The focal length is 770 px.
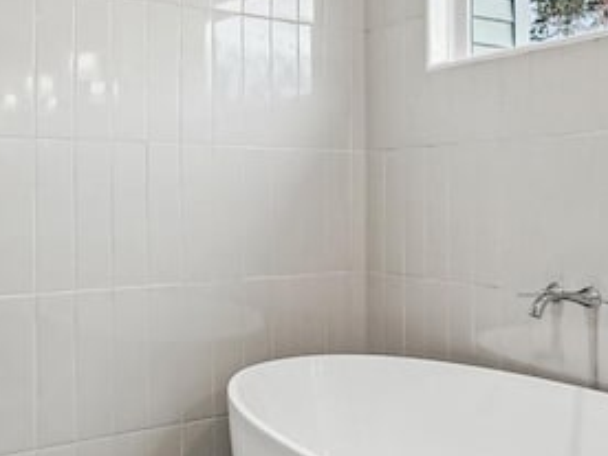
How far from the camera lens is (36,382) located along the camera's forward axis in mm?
2194

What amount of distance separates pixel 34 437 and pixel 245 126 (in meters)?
1.13

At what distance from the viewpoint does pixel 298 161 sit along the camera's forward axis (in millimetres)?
2678

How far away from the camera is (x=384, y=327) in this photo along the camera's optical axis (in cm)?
279

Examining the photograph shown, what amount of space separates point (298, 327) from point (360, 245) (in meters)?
0.39

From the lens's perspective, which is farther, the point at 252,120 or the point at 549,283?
the point at 252,120

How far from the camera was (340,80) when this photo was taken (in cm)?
278

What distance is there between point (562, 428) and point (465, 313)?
58 cm

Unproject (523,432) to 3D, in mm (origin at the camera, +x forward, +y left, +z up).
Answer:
(2016, -574, -535)

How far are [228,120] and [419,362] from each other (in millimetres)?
975

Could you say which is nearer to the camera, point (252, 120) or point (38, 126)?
point (38, 126)

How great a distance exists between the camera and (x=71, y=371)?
2.24m

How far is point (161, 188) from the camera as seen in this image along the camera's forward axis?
2383 mm

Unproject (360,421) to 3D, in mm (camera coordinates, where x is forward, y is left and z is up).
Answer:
(2309, -169, -575)

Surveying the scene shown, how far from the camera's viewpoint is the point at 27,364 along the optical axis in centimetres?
218

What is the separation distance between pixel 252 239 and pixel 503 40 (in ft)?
3.50

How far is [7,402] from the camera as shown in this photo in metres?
2.16

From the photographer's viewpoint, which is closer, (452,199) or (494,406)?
(494,406)

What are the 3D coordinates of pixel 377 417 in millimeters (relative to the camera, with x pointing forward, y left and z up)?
(2301, -220, -561)

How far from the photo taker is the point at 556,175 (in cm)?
213

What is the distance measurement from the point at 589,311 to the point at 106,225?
1382mm
